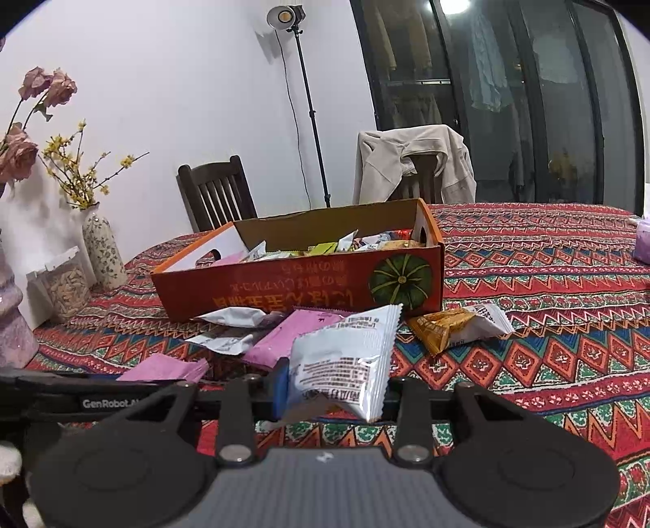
Give the pixel coordinates of a white snack packet. -> x=345, y=358
How far would I have to move to get from the point at x=495, y=376 to the yellow-brown packet located at x=447, y=329 in a straight line? Give it in metres. -> 0.052 metres
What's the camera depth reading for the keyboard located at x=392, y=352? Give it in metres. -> No keyboard in view, so I can't say.
